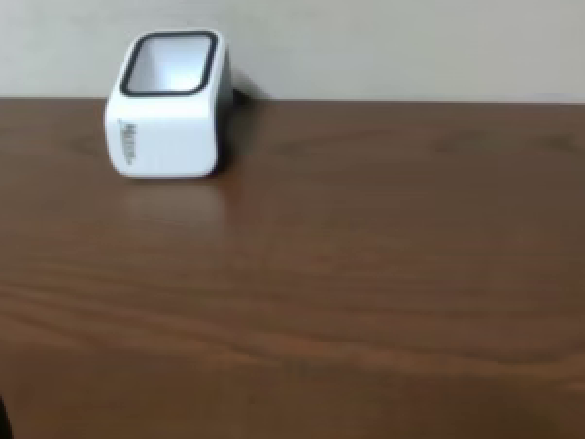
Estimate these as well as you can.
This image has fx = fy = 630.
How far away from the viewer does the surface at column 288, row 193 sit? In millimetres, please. 478 millimeters.
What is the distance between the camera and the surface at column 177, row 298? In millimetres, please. 383 millimeters.
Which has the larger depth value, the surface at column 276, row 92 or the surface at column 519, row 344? The surface at column 276, row 92.
